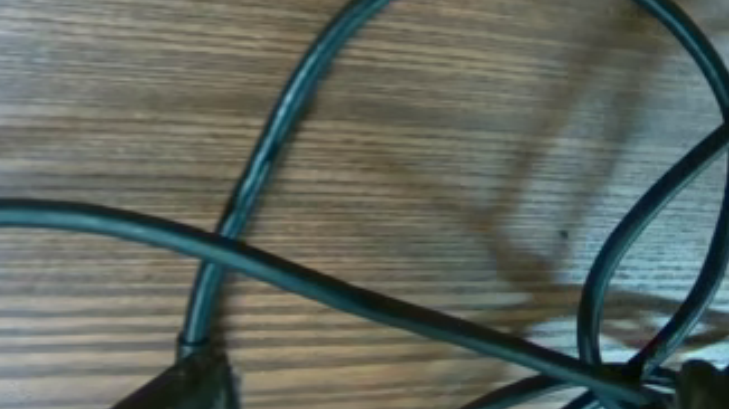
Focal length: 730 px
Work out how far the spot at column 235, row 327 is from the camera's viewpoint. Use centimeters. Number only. 19.2
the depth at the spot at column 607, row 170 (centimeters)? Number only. 19.1
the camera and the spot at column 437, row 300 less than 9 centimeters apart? no
